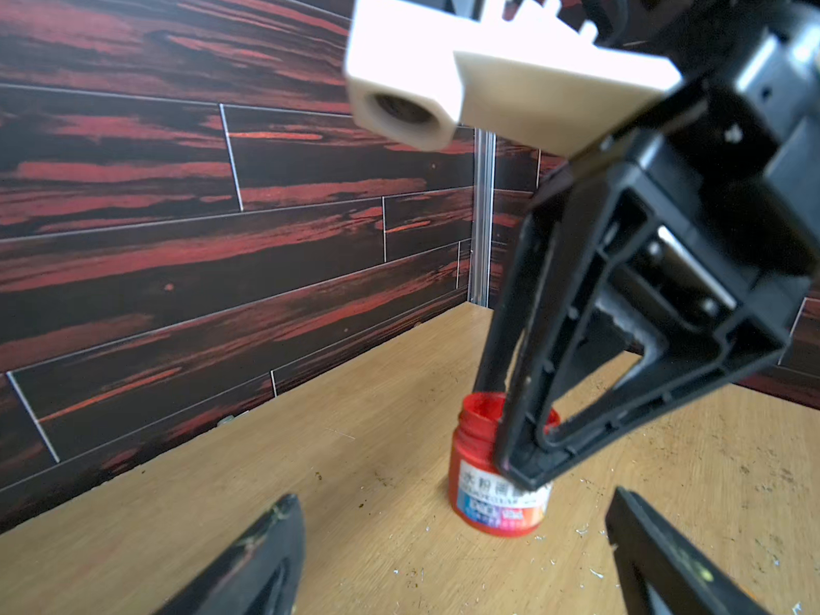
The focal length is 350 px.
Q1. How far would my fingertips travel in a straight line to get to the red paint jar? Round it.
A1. The gap is 1 cm.

